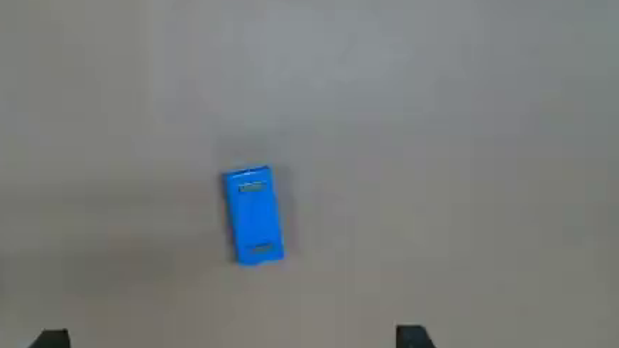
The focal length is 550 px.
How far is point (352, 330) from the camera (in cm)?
67.9
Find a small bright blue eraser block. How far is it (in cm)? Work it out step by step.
Position in the image: (249, 188)
Edges: (246, 169), (261, 261)
Apparent span = √((261 − 246)² + (261 − 169)²) = 93 px
Real span ≈ 10.8 cm
Distance = focal length × real span ÷ apparent span = 550 × 10.8 ÷ 93 = 63.9 cm
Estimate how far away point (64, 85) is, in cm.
62.8
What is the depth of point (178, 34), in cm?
63.7
